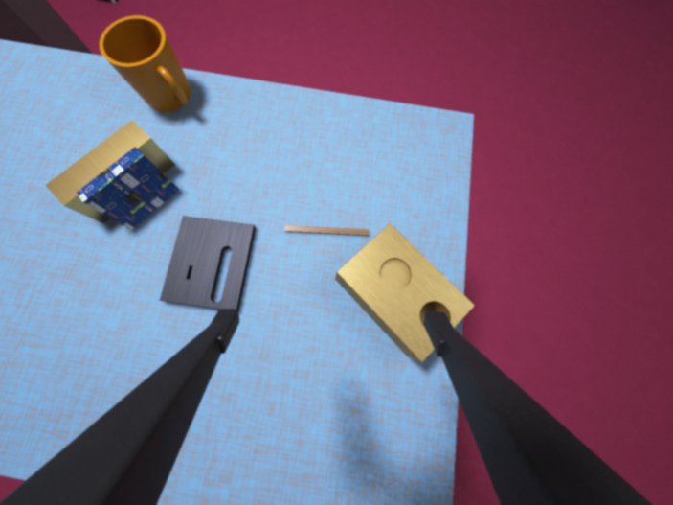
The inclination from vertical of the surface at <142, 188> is 15°.
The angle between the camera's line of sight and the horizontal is 76°.
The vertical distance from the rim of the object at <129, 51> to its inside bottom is 8.8 cm.
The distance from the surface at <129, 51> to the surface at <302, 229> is 35.8 cm.
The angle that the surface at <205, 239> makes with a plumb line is 90°.
